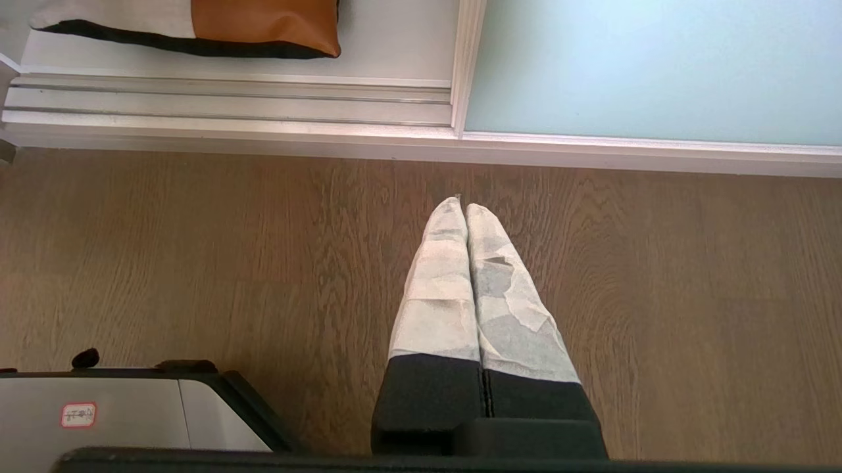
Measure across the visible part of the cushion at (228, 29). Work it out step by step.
True size ≈ 43.2 cm
Endpoints: (35, 29), (336, 29)
Size in the image = 336 − 35 = 301 px
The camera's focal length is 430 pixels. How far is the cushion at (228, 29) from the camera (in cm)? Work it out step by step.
Distance = focal length × true size / size in the image = 430 × 43.2 / 301 = 61.7 cm
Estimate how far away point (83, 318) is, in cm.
69.7
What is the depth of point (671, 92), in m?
0.554
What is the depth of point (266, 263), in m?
0.720
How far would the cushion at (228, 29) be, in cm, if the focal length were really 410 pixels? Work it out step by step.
Distance = focal length × true size / size in the image = 410 × 43.2 / 301 = 58.8 cm
